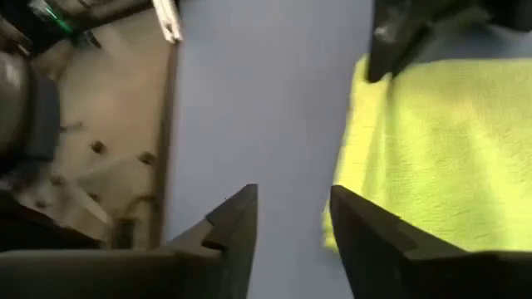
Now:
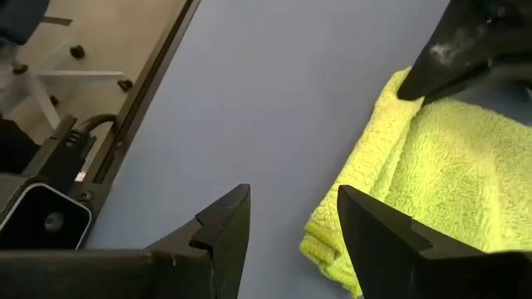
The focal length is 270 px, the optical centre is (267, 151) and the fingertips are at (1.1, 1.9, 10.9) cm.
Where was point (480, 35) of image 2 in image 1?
[408, 5]
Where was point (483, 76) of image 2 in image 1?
[430, 36]
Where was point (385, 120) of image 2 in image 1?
[360, 109]
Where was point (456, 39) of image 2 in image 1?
[391, 16]
